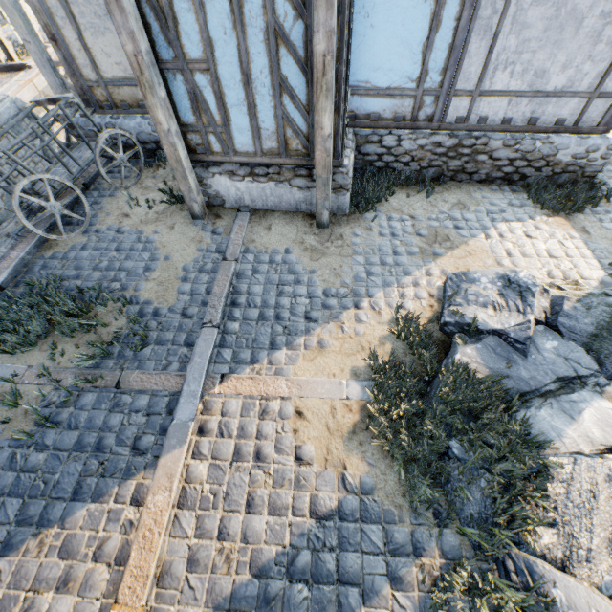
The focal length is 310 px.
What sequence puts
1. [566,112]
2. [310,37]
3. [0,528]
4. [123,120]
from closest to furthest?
[0,528] → [310,37] → [566,112] → [123,120]

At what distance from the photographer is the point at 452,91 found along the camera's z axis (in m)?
5.67

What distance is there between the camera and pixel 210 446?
147 inches

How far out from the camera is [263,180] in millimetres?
5969

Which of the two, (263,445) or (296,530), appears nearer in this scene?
(296,530)

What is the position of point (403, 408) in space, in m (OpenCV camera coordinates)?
(1.18, 1.25, 3.72)

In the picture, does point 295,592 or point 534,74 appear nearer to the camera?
point 295,592

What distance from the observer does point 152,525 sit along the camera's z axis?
3.23m

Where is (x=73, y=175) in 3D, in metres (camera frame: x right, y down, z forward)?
(-4.69, -2.63, 6.16)

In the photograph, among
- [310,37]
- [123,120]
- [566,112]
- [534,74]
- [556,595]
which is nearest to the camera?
[556,595]

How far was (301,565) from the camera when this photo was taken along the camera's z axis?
303 cm

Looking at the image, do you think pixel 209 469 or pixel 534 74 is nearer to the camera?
pixel 209 469

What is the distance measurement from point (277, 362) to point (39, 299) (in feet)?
13.6

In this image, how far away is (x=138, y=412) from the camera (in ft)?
13.1

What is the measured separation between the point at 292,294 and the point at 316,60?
126 inches

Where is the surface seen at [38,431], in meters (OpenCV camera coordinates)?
(-3.42, 1.61, 3.91)

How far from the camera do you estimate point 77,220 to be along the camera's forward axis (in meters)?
6.54

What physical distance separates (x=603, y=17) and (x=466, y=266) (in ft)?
13.7

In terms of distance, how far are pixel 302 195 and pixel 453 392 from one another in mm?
4455

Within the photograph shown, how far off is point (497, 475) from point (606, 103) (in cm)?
680

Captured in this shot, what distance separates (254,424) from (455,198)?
19.6ft

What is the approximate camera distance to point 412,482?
11.0ft

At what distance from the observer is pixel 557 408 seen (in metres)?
3.61
